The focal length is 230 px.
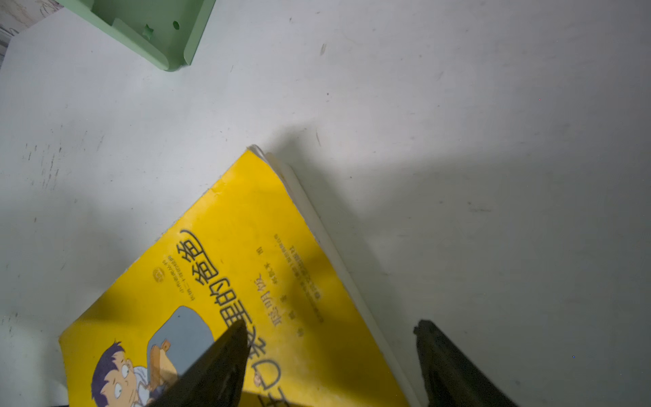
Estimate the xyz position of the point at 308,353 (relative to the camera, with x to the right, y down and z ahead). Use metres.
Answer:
(-0.009, 0.066, 0.107)

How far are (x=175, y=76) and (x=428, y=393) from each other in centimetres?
27.9

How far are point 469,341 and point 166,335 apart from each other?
6.54 inches

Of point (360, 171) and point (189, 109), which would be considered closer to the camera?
point (360, 171)

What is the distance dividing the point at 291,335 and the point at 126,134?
23.7 centimetres

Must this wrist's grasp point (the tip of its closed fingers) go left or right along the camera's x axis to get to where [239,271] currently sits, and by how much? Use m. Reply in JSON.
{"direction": "left", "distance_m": 0.049}

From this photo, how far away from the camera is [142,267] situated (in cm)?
15.1

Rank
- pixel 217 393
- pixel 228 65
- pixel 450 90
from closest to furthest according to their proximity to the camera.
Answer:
1. pixel 217 393
2. pixel 450 90
3. pixel 228 65

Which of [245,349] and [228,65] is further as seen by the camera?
[228,65]

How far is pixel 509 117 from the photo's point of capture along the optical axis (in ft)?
0.363

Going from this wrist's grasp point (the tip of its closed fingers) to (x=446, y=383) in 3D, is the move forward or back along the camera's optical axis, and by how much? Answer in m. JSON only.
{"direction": "back", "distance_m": 0.019}

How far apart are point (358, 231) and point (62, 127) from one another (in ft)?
1.219

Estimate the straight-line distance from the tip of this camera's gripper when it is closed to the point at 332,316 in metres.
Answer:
0.011

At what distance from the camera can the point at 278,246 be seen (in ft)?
0.388

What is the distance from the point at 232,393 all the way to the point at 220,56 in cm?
21.7

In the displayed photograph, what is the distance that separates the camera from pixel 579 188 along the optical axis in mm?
97

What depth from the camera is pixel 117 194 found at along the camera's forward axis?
0.204 m

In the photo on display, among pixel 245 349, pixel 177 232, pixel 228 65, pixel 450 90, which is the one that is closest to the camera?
pixel 245 349

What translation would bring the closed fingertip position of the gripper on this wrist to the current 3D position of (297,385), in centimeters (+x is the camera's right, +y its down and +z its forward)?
(-1.5, 2.9, 1.2)

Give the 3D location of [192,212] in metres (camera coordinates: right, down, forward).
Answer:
(-0.083, 0.006, 0.140)

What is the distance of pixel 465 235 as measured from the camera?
0.357 ft

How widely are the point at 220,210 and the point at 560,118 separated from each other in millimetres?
176

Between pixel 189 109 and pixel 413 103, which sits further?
pixel 189 109

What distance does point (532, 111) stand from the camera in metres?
0.108

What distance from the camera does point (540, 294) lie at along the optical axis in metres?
0.096

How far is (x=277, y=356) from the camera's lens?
11.2 cm

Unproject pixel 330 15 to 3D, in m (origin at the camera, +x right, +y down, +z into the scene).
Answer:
(0.002, -0.122, 0.159)
